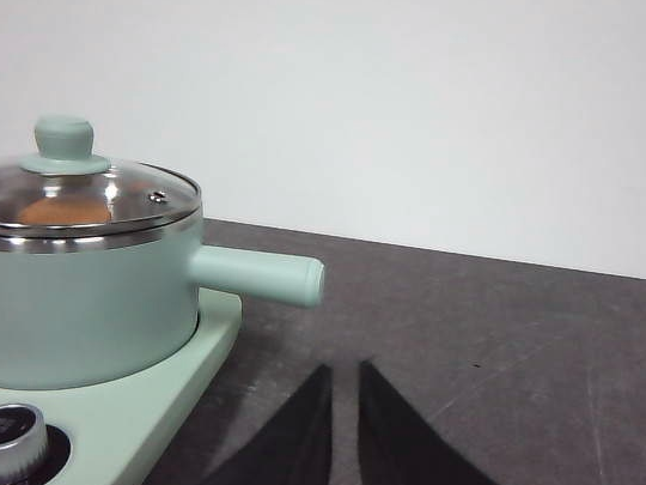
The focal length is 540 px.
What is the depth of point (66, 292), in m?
0.28
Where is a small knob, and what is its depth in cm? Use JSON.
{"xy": [2, 440], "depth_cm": 23.0}
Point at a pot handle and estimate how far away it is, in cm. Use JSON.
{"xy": [284, 278], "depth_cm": 32.1}
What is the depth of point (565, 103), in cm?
66.5
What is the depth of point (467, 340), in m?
0.51
